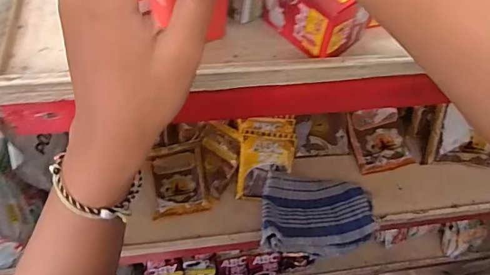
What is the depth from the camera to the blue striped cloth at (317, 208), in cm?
66.2
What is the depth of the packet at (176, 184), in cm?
69.0
